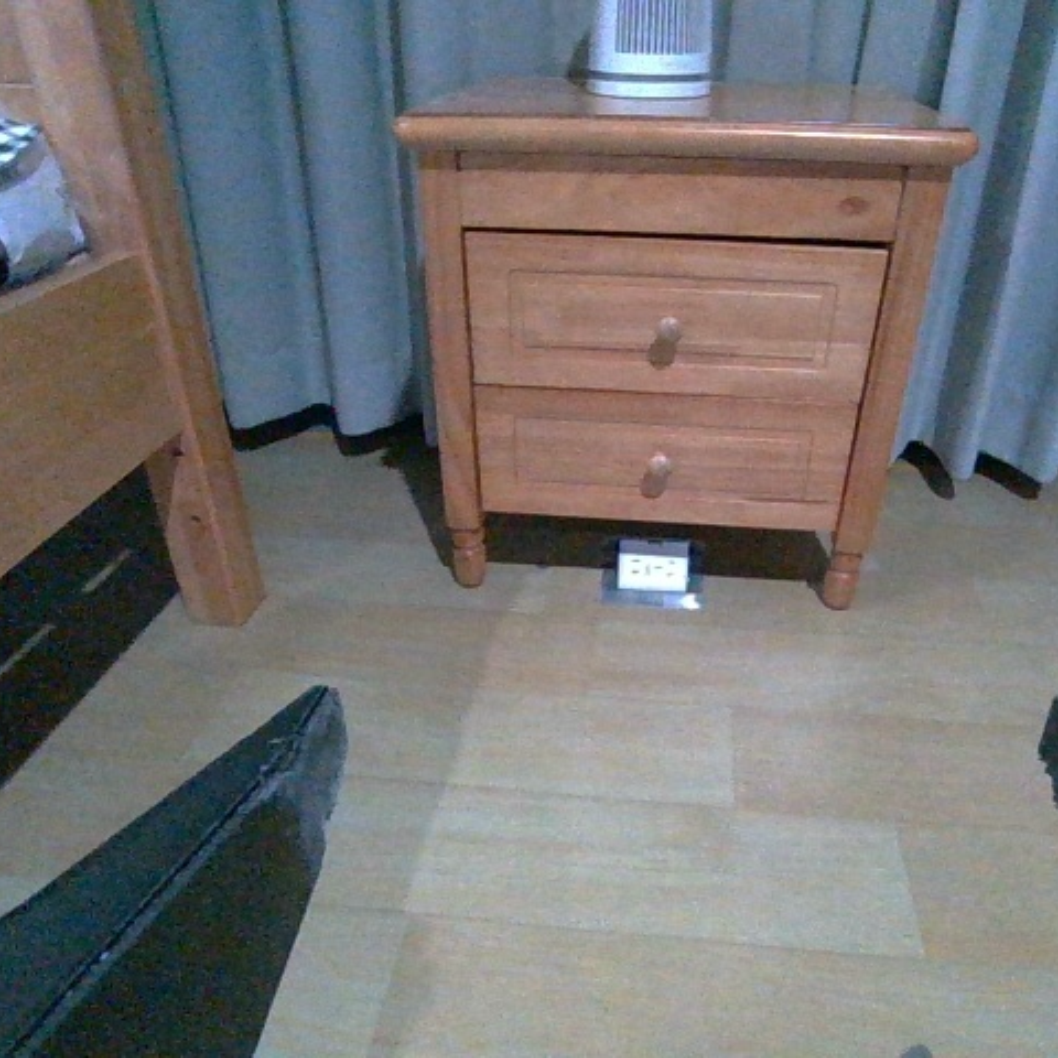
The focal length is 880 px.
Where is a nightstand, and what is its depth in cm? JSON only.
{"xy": [679, 287], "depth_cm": 80.7}
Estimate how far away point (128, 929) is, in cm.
6.5
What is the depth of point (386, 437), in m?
1.322
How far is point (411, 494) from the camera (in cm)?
118.0
